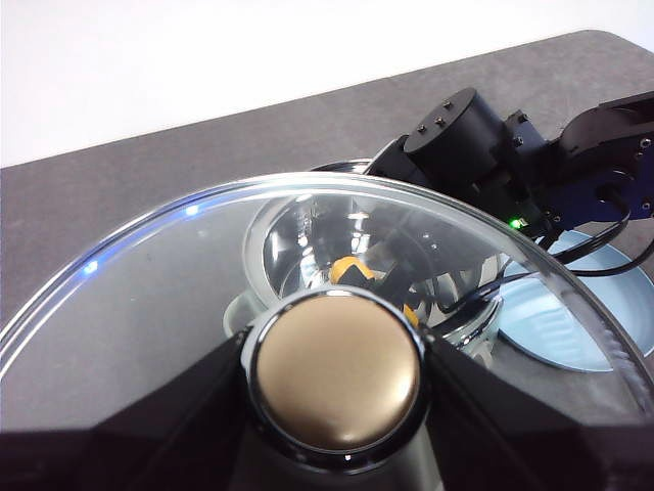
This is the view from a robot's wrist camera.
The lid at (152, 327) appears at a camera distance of 18 cm.
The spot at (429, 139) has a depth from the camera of 31 cm.
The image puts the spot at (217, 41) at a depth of 75 cm.
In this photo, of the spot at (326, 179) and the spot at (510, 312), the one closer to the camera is the spot at (326, 179).
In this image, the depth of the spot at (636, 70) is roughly 91 cm.
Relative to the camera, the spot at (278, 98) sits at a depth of 86 cm.
